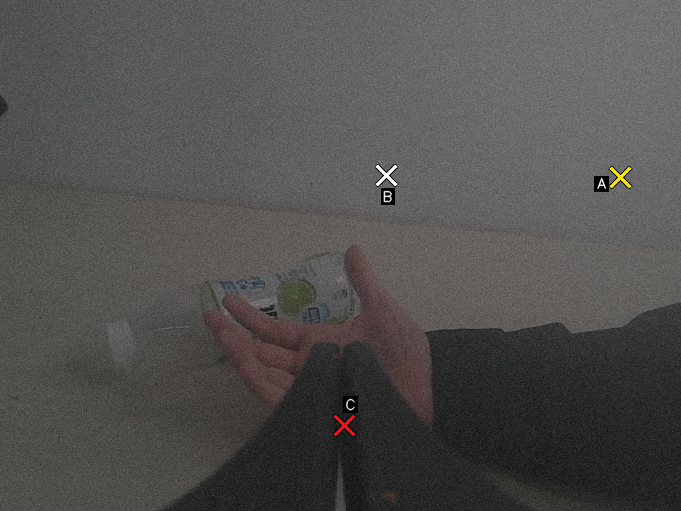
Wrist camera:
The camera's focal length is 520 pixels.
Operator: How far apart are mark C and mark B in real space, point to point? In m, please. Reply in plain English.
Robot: The actual distance between mark C and mark B is close to 0.617 meters.
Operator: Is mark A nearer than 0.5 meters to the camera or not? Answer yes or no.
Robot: No.
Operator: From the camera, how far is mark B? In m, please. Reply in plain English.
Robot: The depth of mark B is 0.704 meters.
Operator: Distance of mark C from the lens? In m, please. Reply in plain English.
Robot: From where the picture was taken, mark C is about 0.102 meters away.
